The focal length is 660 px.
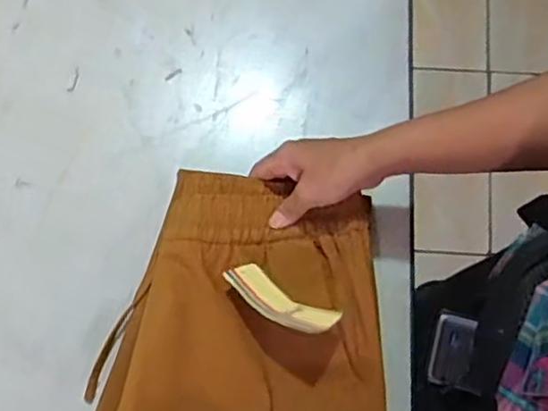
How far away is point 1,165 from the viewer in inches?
23.98

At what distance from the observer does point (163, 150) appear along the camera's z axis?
61.6 cm

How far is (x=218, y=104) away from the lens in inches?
24.86

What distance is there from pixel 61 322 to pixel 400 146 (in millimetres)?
331

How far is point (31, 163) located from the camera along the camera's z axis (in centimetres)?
61.3

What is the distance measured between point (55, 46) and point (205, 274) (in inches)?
11.27

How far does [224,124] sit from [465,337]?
29.1cm

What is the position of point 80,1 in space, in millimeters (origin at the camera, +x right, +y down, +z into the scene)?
(-194, -205, 661)

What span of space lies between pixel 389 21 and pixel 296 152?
203mm

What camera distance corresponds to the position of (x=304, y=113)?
0.635m

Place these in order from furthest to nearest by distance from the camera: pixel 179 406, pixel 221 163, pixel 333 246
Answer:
pixel 221 163 → pixel 333 246 → pixel 179 406

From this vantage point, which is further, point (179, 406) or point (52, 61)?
point (52, 61)

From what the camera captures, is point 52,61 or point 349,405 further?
point 52,61

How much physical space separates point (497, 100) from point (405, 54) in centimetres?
18.8

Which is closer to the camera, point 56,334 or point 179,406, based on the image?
point 179,406

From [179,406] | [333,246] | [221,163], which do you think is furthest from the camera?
[221,163]

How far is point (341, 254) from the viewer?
0.550m

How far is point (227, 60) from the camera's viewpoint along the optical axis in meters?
0.642

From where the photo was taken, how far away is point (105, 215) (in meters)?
0.612

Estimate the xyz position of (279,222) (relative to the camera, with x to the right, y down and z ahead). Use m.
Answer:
(0.005, 0.014, 0.563)

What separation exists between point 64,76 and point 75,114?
0.043m

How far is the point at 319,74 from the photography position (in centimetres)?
64.5

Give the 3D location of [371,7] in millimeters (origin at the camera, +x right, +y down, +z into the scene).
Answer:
(96, -196, 657)
